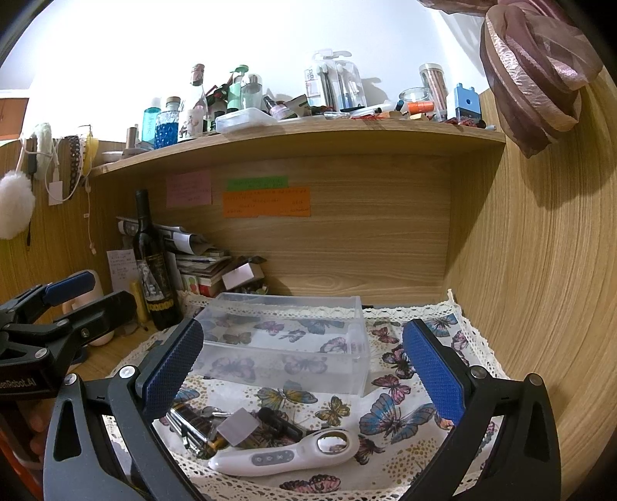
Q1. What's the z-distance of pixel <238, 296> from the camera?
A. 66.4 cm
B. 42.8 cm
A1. B

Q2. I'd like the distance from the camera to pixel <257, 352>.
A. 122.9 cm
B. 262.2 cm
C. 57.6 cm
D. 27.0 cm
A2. D

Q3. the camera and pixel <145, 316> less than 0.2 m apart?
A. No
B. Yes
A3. A

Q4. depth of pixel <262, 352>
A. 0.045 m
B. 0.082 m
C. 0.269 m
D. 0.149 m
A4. C

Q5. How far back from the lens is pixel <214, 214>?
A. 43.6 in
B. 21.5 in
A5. B

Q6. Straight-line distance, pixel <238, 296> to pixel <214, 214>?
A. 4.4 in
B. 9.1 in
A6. B

